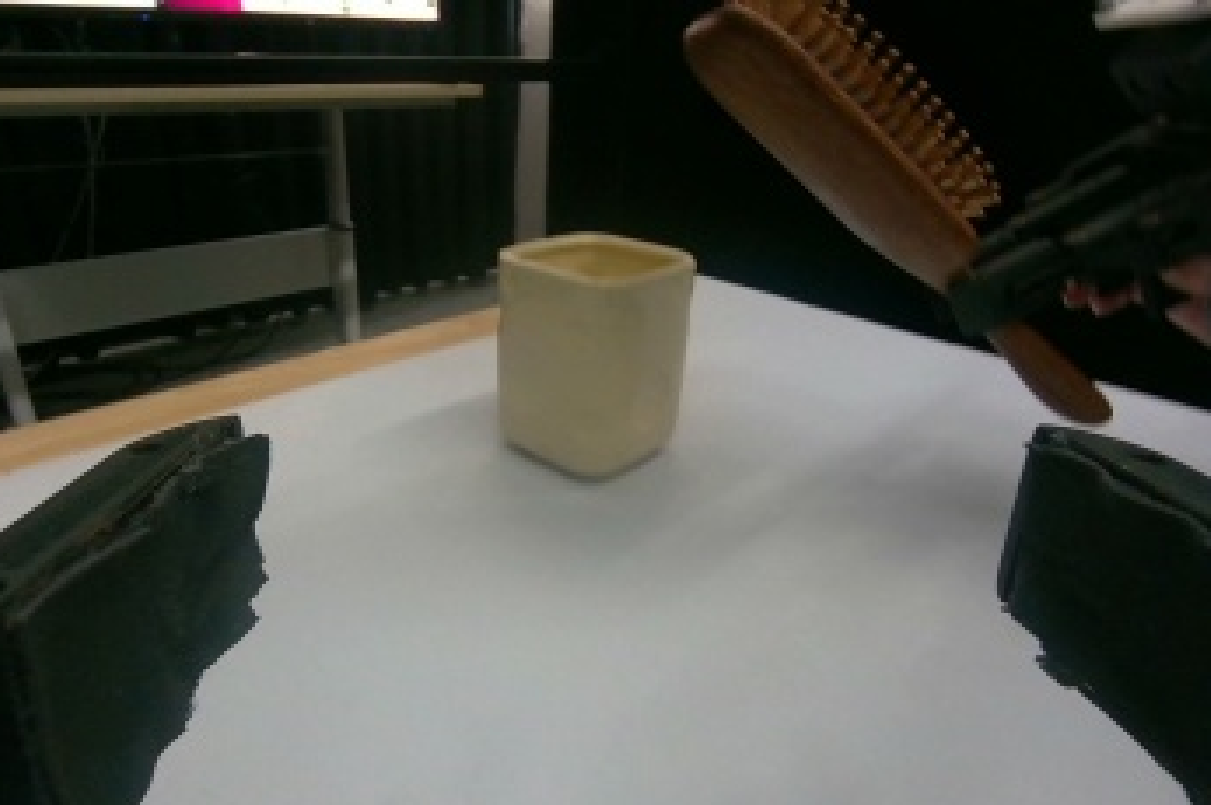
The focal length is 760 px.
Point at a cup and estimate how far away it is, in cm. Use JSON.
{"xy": [596, 288], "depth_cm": 35.1}
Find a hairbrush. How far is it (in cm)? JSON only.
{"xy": [820, 92], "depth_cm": 25.8}
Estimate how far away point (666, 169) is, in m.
1.575
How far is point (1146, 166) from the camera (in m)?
0.296
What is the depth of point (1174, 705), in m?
0.070
